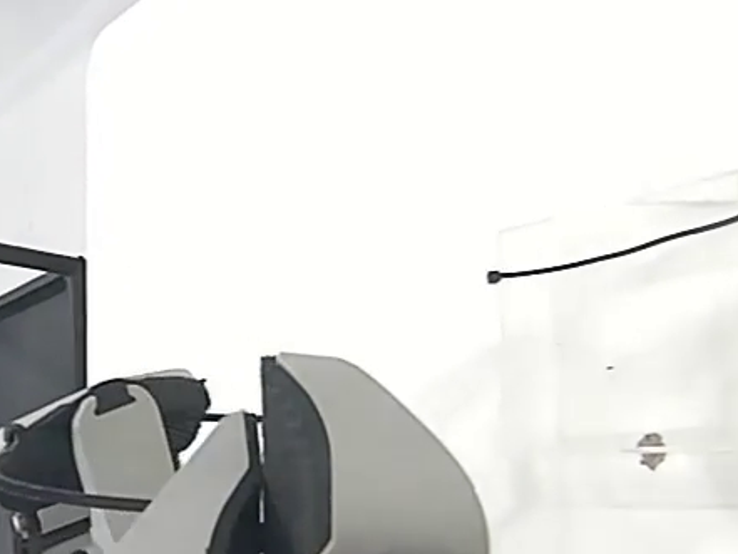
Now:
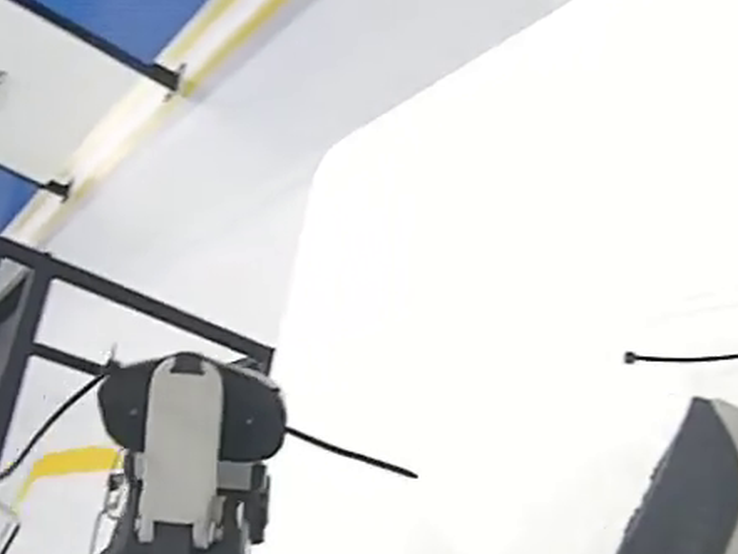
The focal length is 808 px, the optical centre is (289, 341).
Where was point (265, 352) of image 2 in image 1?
[74, 265]
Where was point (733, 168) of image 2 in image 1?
[560, 38]
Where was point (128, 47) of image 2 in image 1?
out of view
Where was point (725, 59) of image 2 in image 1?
out of view
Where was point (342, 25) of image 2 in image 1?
out of view
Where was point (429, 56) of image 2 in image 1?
out of view
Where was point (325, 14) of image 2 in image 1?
out of view
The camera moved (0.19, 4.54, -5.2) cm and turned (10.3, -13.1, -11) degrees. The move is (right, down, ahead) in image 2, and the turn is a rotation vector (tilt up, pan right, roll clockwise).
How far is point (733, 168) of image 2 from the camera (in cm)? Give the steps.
Same point in image 1: (560, 38)
Lens distortion: too large to triangulate
Estimated depth: about 39.1 cm
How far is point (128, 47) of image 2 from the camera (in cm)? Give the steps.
Same point in image 1: out of view, so can't triangulate
Estimated depth: about 334.3 cm
